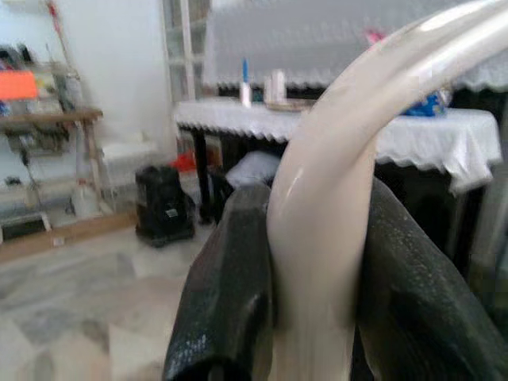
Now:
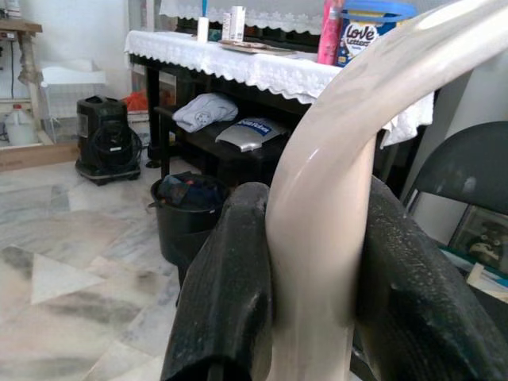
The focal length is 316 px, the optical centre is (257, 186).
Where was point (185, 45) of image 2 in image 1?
[231, 110]
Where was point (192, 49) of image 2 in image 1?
[238, 113]
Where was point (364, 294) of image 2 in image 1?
on the gripper
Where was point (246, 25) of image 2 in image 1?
[286, 84]
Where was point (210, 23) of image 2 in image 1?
[252, 87]
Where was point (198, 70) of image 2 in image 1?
[246, 131]
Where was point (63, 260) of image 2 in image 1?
[136, 330]
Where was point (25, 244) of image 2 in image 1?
[99, 315]
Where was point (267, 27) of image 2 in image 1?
[306, 83]
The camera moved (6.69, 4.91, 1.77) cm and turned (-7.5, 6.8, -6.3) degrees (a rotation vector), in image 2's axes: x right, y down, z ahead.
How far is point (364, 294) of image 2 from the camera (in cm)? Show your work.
In image 1: it moves with the camera, so can't triangulate
Estimated depth ≈ 6.7 cm
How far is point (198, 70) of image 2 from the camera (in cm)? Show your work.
In image 1: (246, 131)
Lens distortion: small
Corrected for the turn = (246, 131) rotated by (7.5, -6.8, 6.3) degrees = (216, 83)
Parallax in x = 216 - 198 = 18 px
Pixels from centre = 216 - 257 = -41 px
Depth = (focal length * move right - pixels from centre * move ahead) / parallax = (316 * 6.69 - (-41) * 1.77) / 18 = (2114.04 - (-72.57)) / 18 = 2186.61 / 18 = 121.5 cm
